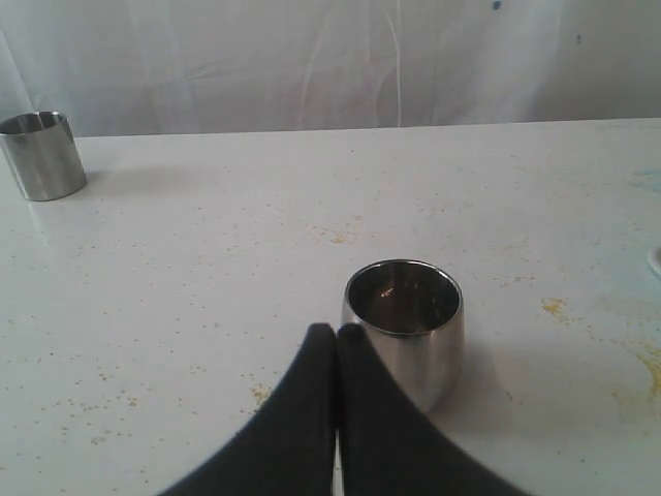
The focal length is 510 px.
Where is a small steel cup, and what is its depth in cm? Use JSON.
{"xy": [407, 304], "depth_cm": 32.9}
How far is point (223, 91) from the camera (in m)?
0.767
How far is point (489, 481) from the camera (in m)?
0.062
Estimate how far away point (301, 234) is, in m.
0.482
